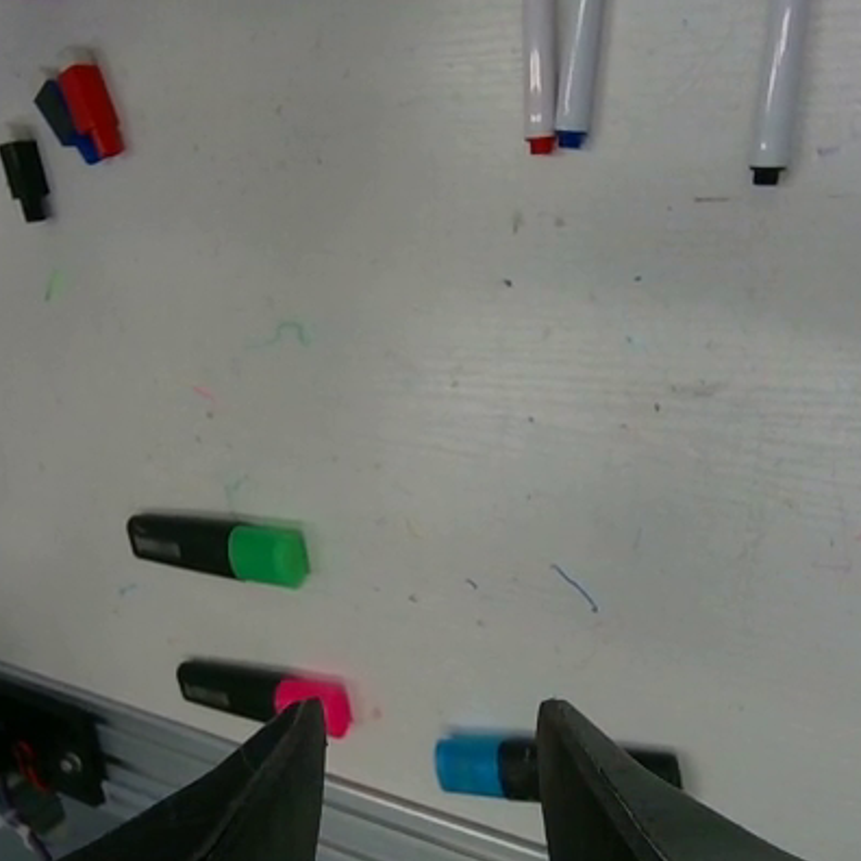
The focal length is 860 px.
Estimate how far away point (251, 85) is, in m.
0.313
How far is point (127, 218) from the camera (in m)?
0.366
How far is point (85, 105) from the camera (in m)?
0.338
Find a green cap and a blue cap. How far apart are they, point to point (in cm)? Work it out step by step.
Green cap: at (268, 553), depth ≈ 38.0 cm
Blue cap: at (466, 759), depth ≈ 37.2 cm
Difference in the image plane ≈ 12.5 cm
Depth difference = 38.0 - 37.2 = 0.8 cm
Total distance = √(difference in the image plane² + depth difference²) = √(12.5² + 0.8²) = 12.5 cm
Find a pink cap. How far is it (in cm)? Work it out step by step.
Position in the image: (340, 703)
Opposite edges: (280, 684), (351, 716)
Apparent size = √((351 - 280)² + (716 - 684)²) = 78 px
True size ≈ 3.8 cm
Distance from the camera = focal length × true size / apparent size = 860 × 3.8 / 78 = 41.9 cm
